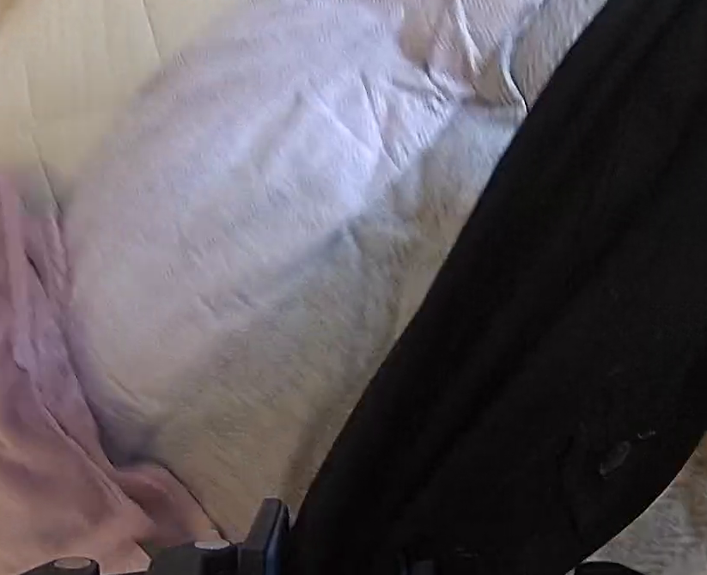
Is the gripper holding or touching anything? It is right by the black fabric and may be touching it, but a firm grip can't be made out.
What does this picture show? A close view of rumpled fabrics in black, pink and pale tones, with dark gripper parts along the bottom edge.
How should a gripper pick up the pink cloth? Pinch one of its raised folds and lift it gently.
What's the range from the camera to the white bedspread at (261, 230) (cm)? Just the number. 54.0
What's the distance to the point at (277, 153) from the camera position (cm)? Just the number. 54.7
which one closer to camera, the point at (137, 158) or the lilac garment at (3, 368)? lilac garment at (3, 368)
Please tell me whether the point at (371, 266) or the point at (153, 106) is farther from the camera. point at (153, 106)
